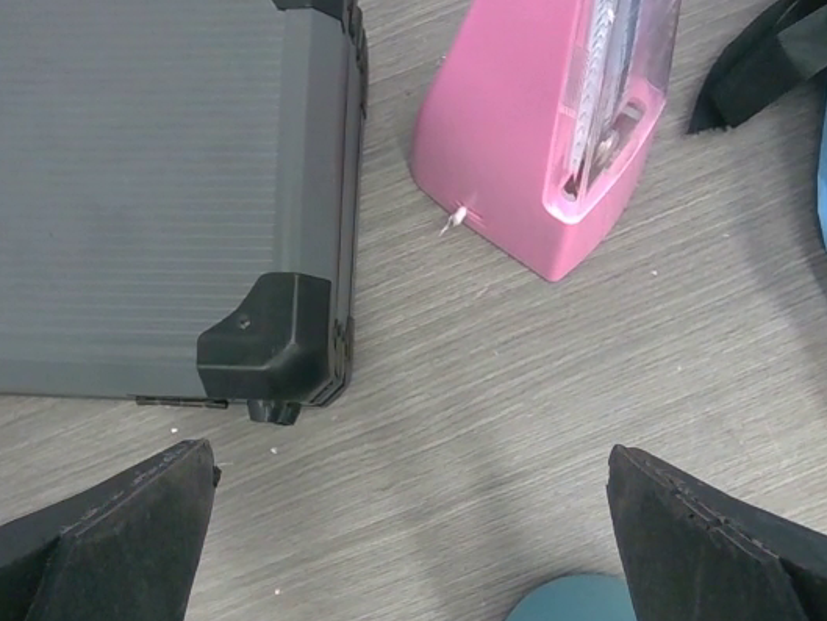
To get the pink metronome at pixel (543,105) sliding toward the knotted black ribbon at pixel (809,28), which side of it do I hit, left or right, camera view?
left
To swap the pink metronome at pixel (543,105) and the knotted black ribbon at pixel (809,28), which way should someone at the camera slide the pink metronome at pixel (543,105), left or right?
right
